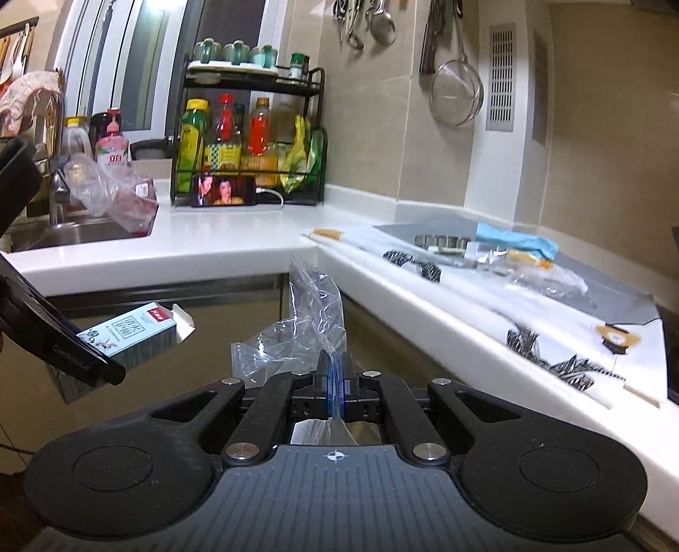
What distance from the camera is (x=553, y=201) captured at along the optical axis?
24.82 inches

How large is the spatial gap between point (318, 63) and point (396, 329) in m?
0.91

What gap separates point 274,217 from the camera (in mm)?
641

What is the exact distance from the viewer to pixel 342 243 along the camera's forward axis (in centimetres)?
42.0

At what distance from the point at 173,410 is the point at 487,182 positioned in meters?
0.76

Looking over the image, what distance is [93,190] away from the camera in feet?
1.57

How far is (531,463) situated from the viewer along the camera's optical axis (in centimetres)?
4.6

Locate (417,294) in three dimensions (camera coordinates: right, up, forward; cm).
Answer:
(7.9, -0.9, 30.3)

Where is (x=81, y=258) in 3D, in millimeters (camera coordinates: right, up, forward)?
(-319, 34, 303)

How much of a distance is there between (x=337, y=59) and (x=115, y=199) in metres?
0.69

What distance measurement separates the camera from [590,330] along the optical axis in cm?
24.3

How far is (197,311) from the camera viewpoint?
422mm

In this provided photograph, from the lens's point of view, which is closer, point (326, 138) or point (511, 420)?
point (511, 420)

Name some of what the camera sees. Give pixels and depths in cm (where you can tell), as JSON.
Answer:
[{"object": "bottle rack", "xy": [250, 140], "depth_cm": 72.7}, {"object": "sink", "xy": [63, 232]}, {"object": "grey mat", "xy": [614, 296]}, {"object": "crumpled clear plastic bag", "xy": [309, 323]}, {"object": "carton", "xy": [131, 336]}, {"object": "phone", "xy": [222, 191], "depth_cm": 70.7}]

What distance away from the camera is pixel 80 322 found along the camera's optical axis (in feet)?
1.03

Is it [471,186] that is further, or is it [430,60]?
[471,186]

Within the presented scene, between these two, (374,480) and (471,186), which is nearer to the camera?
(374,480)

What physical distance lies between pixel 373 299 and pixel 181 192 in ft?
1.91
